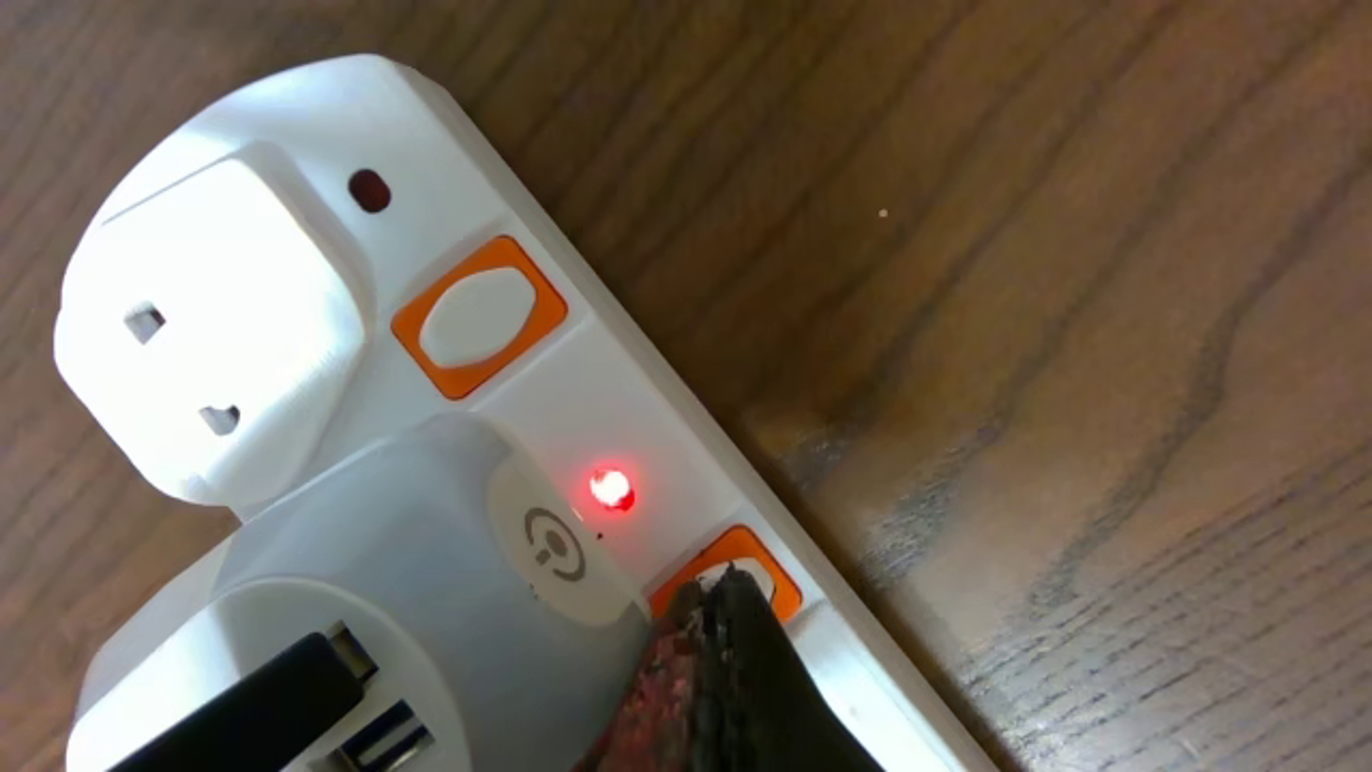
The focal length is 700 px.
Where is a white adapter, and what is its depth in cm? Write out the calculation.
Location: (211, 324)
Edge pixels: (102, 223), (318, 440)
Span in pixels = √((318 − 102)² + (440 − 223)²) = 306 px
True span ≈ 4.4 cm
Depth = focal length × true span / span in pixels = 700 × 4.4 / 306 = 10.1 cm
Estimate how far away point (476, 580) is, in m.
0.068
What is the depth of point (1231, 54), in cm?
9.5
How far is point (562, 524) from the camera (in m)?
0.081
